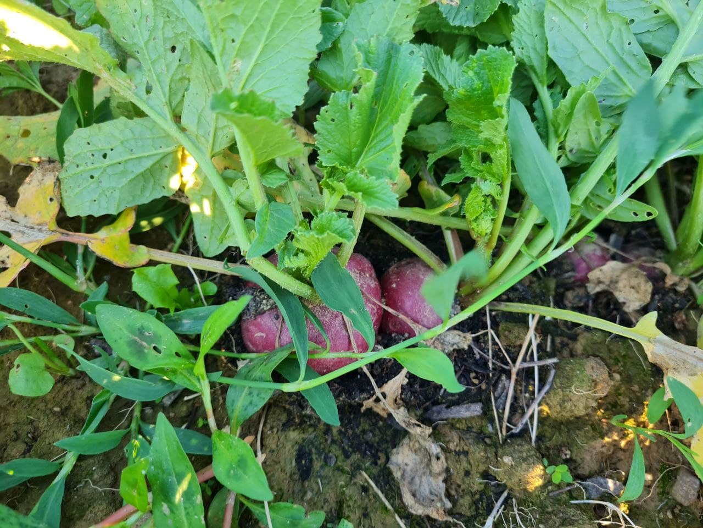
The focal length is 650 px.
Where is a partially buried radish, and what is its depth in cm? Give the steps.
Location: (333, 323)
Endpoints: (245, 341), (379, 302)
Size in the image = sqrt((379 - 245)^2 + (341 - 302)^2) = 140 px
Real size ≈ 6.2 cm
Distance from the camera = focal length * real size / size in the image = 650 * 6.2 / 140 = 28.8 cm
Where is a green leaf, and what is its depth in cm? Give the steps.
Location: (372, 113)
Endpoints: (346, 171), (403, 45)
Size in the image = sqrt((403 - 346)^2 + (171 - 45)^2) = 138 px
Real size ≈ 4.8 cm
Distance from the camera = focal length * real size / size in the image = 650 * 4.8 / 138 = 22.6 cm
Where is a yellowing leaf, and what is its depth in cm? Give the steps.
Location: (120, 242)
Endpoints: (109, 225), (133, 267)
Size in the image = sqrt((133 - 109)^2 + (267 - 225)^2) = 48 px
Real size ≈ 2.1 cm
Distance from the camera = focal length * real size / size in the image = 650 * 2.1 / 48 = 28.4 cm
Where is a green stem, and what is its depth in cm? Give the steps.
Location: (569, 317)
Endpoints: (491, 303), (645, 336)
Size in the image = sqrt((645 - 491)^2 + (336 - 303)^2) = 157 px
Real size ≈ 6.9 cm
Distance from the camera = focal length * real size / size in the image = 650 * 6.9 / 157 = 28.6 cm
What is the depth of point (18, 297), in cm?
27.2
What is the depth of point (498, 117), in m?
0.239
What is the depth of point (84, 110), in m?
0.293
